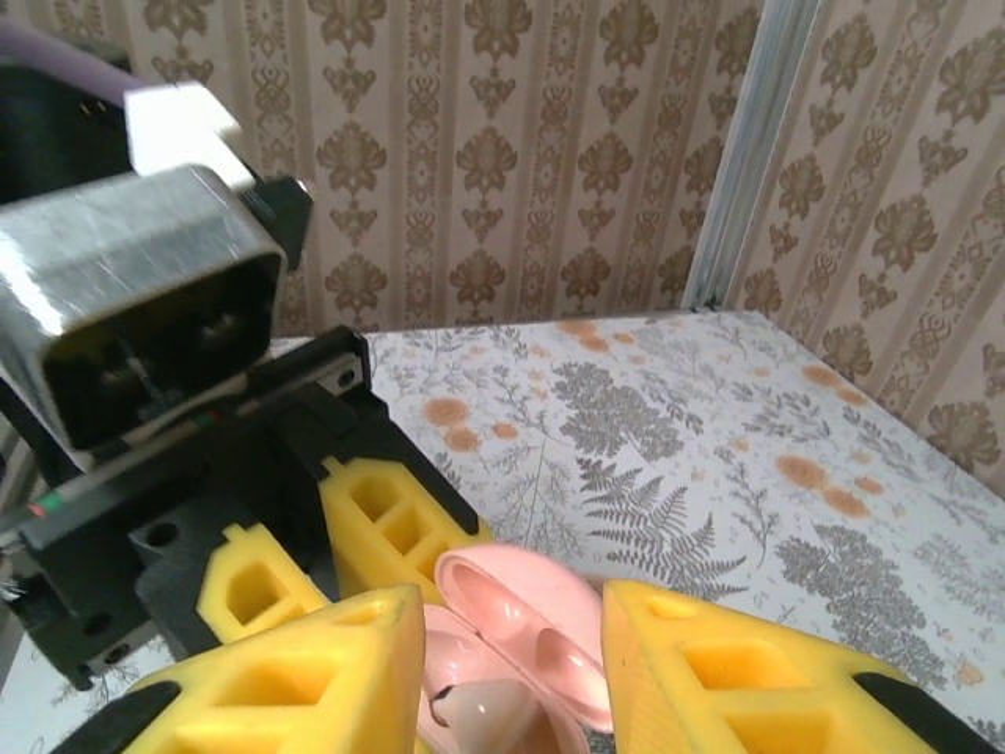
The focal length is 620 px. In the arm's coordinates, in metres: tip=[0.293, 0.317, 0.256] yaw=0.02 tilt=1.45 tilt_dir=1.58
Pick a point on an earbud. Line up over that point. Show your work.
Earbud: at (487, 713)
Spot straight below the gripper: (492, 734)
Gap right in the image ~ -0.001 m
Gap up in the image ~ 0.004 m
Image right, in the arm's axes = (cos(yaw), sin(yaw)) = (cos(0.02), sin(0.02)) = (1.000, 0.020)
Image up, in the arm's axes = (-sin(yaw), cos(yaw)) = (-0.020, 1.000)
Move = gap right * image right + gap up * image up = -0.001 * (1.000, 0.020) + 0.004 * (-0.020, 1.000) = (-0.001, 0.004) m
New position = tip + move = (0.293, 0.317) + (-0.001, 0.004) = (0.292, 0.321) m
Distance to move = sqrt((-0.001)**2 + 0.004**2) = 0.004 m
Already lined up (within 0.02 m)? 0.004 < 0.02, so yes
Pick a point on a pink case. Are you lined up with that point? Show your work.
Pink case: at (522, 619)
Spot straight below the gripper: (492, 734)
Gap right in the image ~ 0.004 m
Gap up in the image ~ 0.018 m
Image right, in the arm's axes = (cos(yaw), sin(yaw)) = (cos(0.02), sin(0.02)) = (1.000, 0.020)
Image up, in the arm's axes = (-sin(yaw), cos(yaw)) = (-0.020, 1.000)
Move = gap right * image right + gap up * image up = 0.004 * (1.000, 0.020) + 0.018 * (-0.020, 1.000) = (0.004, 0.018) m
New position = tip + move = (0.293, 0.317) + (0.004, 0.018) = (0.297, 0.335) m
Distance to move = sqrt(0.004**2 + 0.018**2) = 0.018 m
Lined up (within 0.02 m)? 0.018 < 0.02, so yes
